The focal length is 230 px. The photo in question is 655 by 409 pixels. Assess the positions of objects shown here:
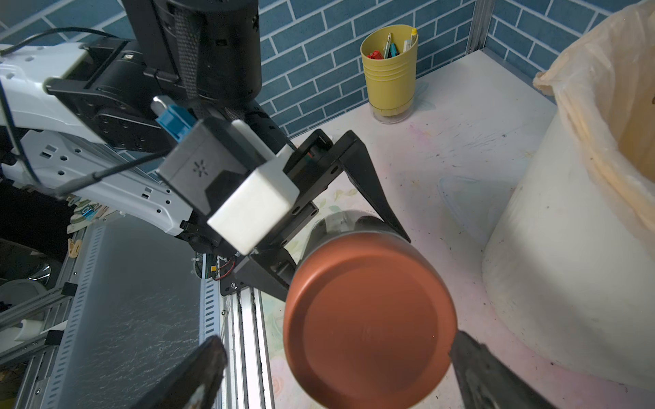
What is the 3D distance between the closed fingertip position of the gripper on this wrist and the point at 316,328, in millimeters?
10

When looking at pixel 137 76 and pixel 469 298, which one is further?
pixel 469 298

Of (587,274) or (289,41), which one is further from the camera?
(289,41)

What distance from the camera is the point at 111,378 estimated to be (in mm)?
459

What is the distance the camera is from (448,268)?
0.404 metres

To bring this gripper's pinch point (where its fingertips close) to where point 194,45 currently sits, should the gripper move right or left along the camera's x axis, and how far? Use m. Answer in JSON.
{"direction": "left", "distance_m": 0.077}

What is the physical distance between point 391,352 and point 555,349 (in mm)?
299

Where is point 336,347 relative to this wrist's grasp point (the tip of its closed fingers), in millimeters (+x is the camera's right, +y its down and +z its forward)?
(2, 6, 8)

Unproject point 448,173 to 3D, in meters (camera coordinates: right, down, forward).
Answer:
(0.251, -0.077, 0.491)

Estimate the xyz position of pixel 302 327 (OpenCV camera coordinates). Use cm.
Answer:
(-1.2, 4.8, 10.1)

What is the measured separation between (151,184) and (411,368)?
0.389 meters

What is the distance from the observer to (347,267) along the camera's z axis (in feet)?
0.317

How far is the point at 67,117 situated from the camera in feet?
0.635

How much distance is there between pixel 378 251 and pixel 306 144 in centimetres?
10.0

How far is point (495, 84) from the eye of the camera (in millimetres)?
582

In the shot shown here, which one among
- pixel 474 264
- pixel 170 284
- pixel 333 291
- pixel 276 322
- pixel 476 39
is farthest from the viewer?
pixel 476 39

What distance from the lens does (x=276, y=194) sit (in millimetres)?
90

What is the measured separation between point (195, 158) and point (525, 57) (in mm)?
826

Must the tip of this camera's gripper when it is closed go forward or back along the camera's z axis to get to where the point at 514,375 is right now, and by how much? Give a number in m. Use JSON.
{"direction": "back", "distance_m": 0.027}

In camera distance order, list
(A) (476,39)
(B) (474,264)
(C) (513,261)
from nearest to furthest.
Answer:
1. (C) (513,261)
2. (B) (474,264)
3. (A) (476,39)

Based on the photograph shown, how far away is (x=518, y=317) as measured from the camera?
0.289m

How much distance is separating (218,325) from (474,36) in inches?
35.85

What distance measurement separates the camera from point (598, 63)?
146 mm

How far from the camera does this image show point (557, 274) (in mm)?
193

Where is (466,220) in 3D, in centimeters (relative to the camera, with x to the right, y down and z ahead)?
(25.6, 1.5, 43.4)

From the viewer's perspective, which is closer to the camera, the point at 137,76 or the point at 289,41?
the point at 137,76

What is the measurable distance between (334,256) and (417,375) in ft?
0.222
